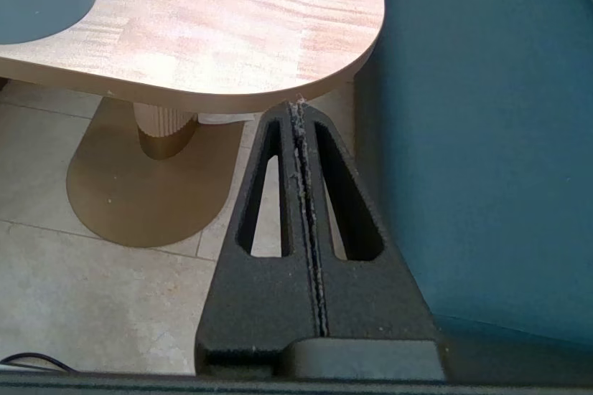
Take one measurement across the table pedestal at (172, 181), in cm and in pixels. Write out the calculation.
True size ≈ 39.5 cm
Edge pixels: (71, 162), (228, 192)
Size in pixels = sqrt((228 - 71)^2 + (192 - 162)^2) = 160 px
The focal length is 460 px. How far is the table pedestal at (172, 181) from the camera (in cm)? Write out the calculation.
Distance from the camera = focal length * true size / size in pixels = 460 * 39.5 / 160 = 113.6 cm
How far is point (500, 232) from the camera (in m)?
0.600
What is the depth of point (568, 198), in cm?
64.6
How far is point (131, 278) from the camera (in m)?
0.973
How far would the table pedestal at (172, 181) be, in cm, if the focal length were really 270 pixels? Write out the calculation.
Distance from the camera = focal length * true size / size in pixels = 270 * 39.5 / 160 = 66.7 cm
